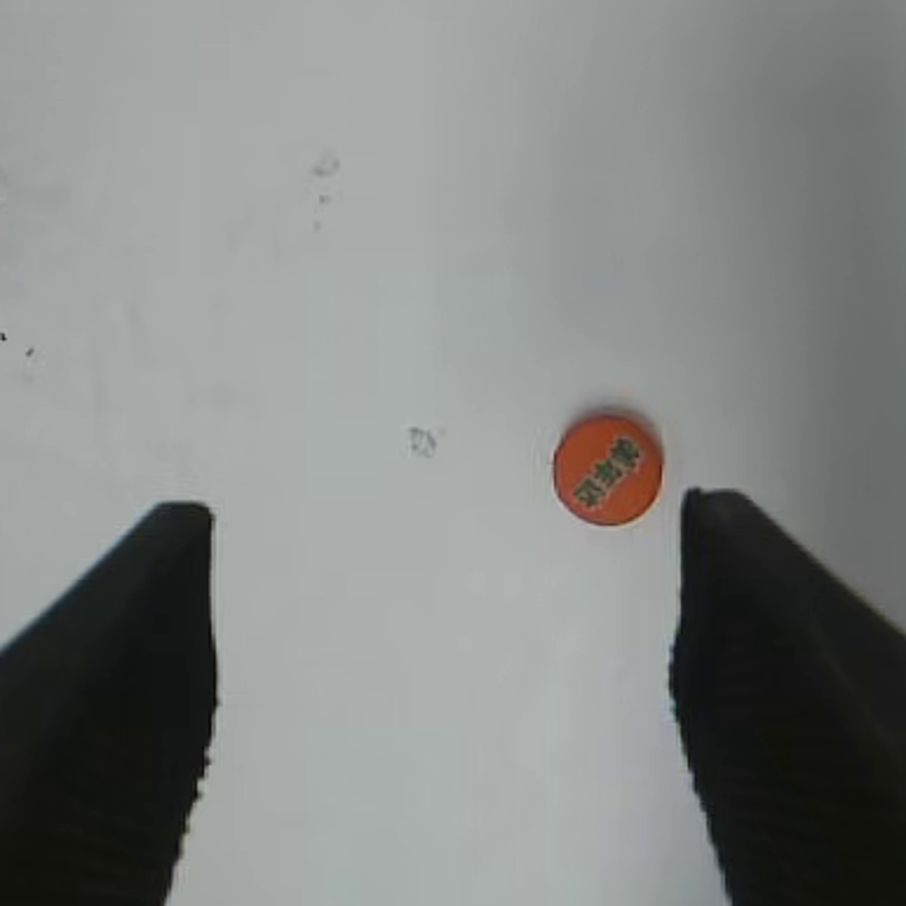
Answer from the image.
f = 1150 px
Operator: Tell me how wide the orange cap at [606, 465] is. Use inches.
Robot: roughly 1.1 in
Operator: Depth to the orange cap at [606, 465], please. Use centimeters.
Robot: roughly 30.4 cm
